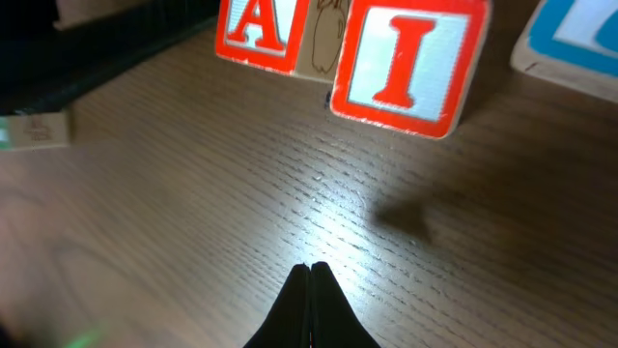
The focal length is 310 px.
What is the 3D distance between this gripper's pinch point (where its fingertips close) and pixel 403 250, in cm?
3.7

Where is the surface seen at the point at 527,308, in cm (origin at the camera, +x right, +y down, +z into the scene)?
(6.6, 4.1, 9.2)

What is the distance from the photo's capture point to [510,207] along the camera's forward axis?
90 millimetres

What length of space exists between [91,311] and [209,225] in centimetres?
15.2

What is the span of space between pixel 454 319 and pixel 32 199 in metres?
0.29

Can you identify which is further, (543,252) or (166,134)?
(166,134)

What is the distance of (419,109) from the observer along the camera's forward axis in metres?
0.07

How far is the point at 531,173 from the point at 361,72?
5.6 cm

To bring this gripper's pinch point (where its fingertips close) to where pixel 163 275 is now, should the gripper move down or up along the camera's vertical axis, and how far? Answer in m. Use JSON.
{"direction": "down", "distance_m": 0.023}

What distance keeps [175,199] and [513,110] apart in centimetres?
14.7

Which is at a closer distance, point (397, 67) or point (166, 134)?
point (397, 67)

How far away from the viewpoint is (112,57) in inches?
3.33

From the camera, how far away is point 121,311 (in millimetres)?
204

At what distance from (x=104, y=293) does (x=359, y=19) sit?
0.23 metres

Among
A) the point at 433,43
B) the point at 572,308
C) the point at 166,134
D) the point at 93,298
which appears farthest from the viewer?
the point at 93,298

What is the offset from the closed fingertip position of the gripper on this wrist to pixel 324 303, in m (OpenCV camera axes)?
(0.004, -0.006, -0.025)

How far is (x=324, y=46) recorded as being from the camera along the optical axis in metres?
0.09

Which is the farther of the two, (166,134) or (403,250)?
(166,134)

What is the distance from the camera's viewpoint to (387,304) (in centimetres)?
11.4

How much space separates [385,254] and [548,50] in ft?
0.25

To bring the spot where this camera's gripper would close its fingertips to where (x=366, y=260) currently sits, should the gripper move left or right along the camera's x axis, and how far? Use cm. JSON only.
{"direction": "right", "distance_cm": 2.2}

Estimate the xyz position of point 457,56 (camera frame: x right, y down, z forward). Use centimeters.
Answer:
(3.1, -2.4, 6.4)

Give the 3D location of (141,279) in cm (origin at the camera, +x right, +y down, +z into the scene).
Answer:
(-9.9, 6.4, 18.6)

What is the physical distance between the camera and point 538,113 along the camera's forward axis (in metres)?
0.08

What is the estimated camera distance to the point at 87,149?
0.621ft

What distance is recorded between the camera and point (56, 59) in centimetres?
7.7

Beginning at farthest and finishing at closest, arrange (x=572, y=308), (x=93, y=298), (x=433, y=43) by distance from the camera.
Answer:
1. (x=93, y=298)
2. (x=572, y=308)
3. (x=433, y=43)
